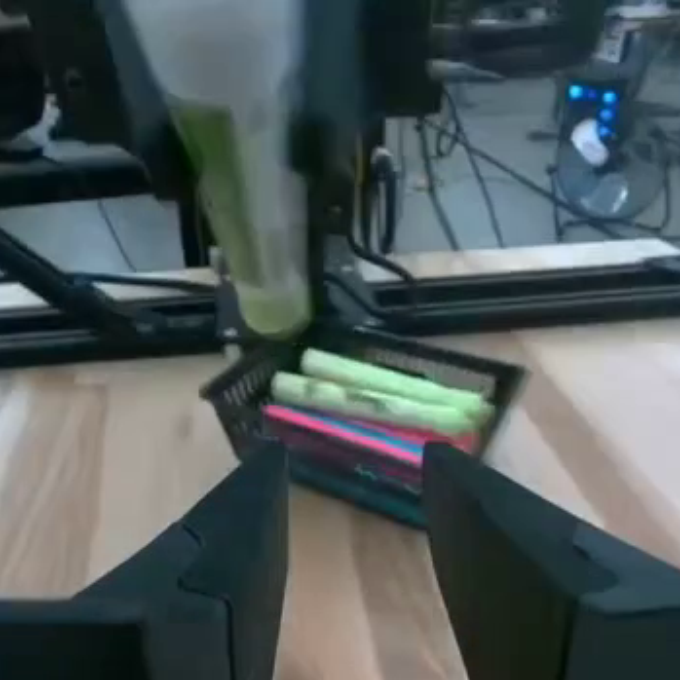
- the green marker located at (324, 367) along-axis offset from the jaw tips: 27 cm
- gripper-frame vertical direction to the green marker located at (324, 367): down
